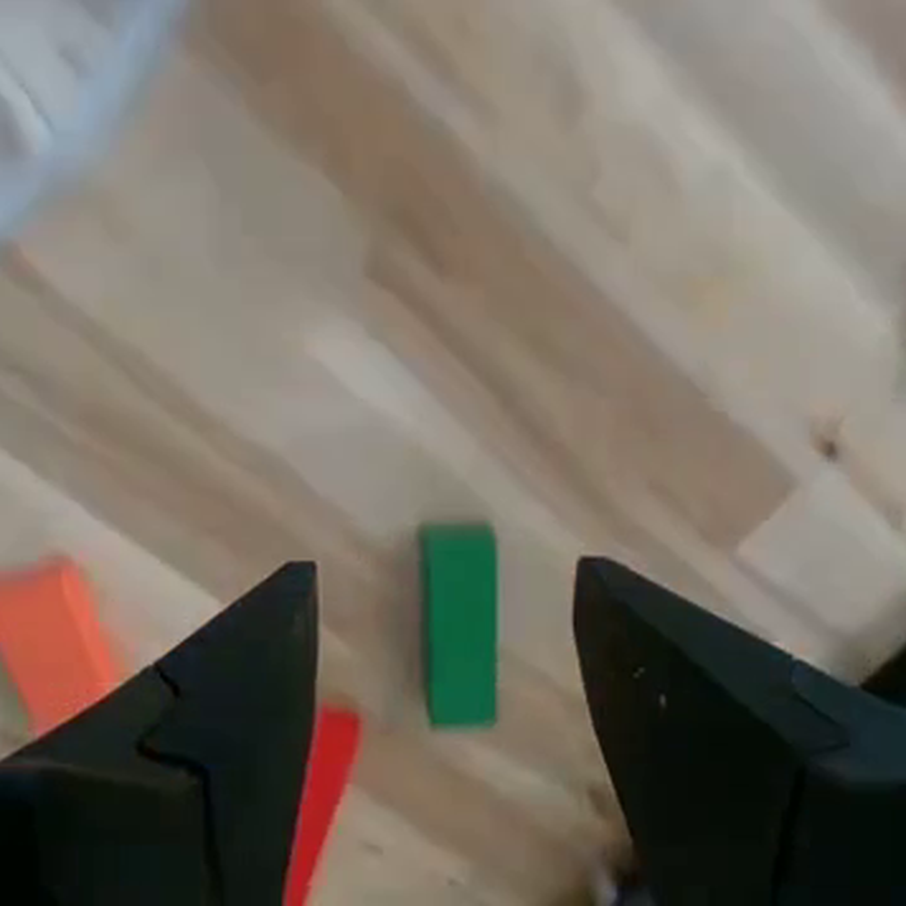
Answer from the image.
In a left-to-right mirrored copy of this picture, which half holds the orange block seen at 39,615: left or right?
(1) right
(2) left

1

If the arm adds an item to the right end of the row formed by the orange block seen at 39,615 and the red block seen at 338,729, which one does it go next to, the orange block seen at 39,615 or the red block seen at 338,729?
(1) the orange block
(2) the red block

2

If a gradient fades the image to black at its bottom edge, which of the green block seen at 455,546 or the red block seen at 338,729 would be dimmed more?
(1) the red block
(2) the green block

1

